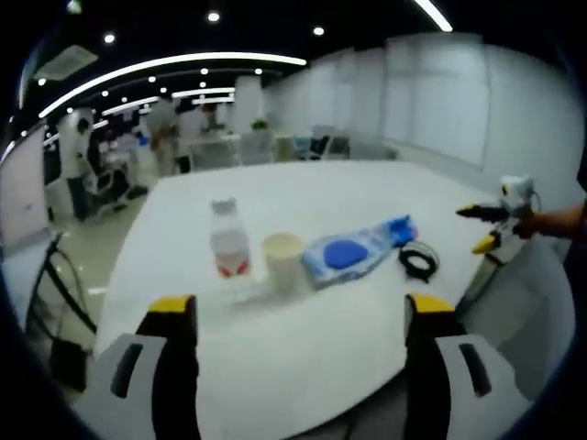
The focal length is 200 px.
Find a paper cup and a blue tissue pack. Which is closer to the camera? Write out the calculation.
Paper cup: pixel (282, 247), depth: about 31.2 cm
Blue tissue pack: pixel (335, 258), depth: about 39.5 cm
Comparison: 31.2 < 39.5
Closer: paper cup
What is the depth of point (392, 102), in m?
2.33
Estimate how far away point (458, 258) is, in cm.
40.0
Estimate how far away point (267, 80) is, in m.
5.55
